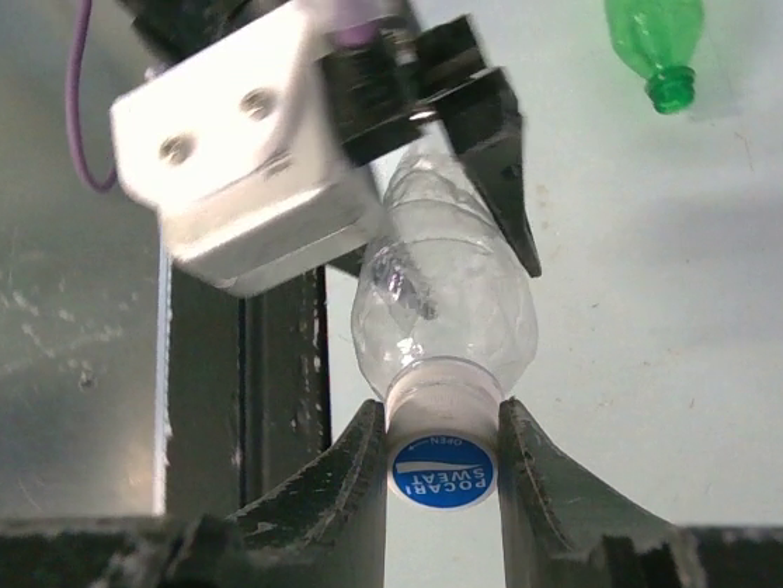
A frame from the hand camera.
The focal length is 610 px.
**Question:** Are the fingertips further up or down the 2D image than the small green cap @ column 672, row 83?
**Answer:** Down

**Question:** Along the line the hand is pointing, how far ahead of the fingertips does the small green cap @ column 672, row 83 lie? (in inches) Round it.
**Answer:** 12

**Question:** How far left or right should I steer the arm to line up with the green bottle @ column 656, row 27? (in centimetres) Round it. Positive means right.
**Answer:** +14

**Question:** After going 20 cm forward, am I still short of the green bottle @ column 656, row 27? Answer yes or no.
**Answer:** Yes

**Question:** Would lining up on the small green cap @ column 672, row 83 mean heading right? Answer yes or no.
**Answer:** Yes

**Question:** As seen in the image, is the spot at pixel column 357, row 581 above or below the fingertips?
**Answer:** Below

